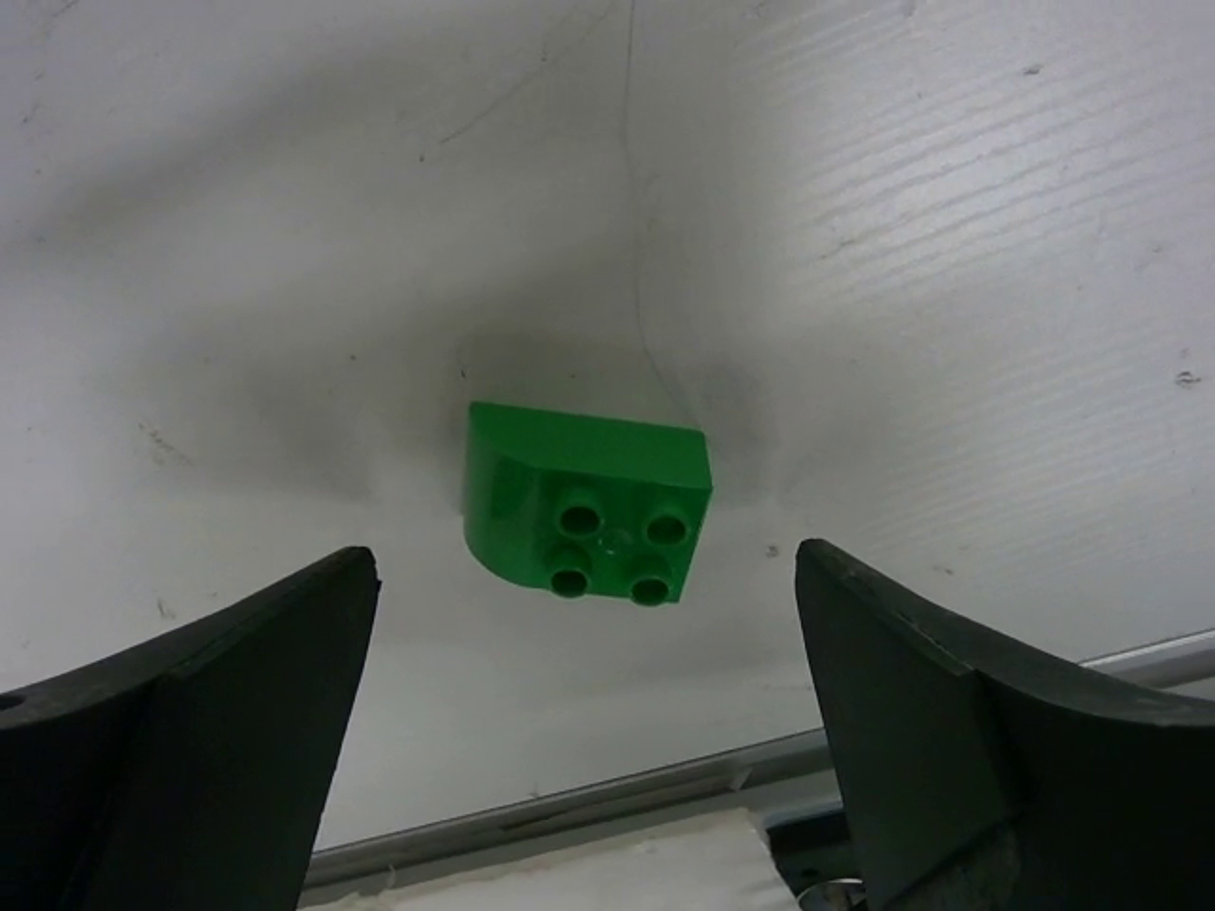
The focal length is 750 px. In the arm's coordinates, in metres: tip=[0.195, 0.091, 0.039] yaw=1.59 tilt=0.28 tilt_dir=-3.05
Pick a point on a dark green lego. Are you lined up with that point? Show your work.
Dark green lego: at (583, 503)
Going straight down, the gripper lands at: (585, 557)
Offset right in the image ≈ 0.000 m
Offset up in the image ≈ 0.017 m
Image right, in the arm's axes = (cos(yaw), sin(yaw)) = (cos(1.59), sin(1.59)) = (-0.019, 1.000)
Image up, in the arm's axes = (-sin(yaw), cos(yaw)) = (-1.000, -0.019)
Move = offset right × image right + offset up × image up = 0.000 × (-0.019, 1.000) + 0.017 × (-1.000, -0.019) = (-0.017, 0.000) m
Target = tip + move = (0.195, 0.091) + (-0.017, 0.000) = (0.178, 0.091) m
Distance to move = √((-0.017)² + 0.000²) = 0.017 m
Lined up (within 0.02 m)? 0.017 < 0.02, so yes
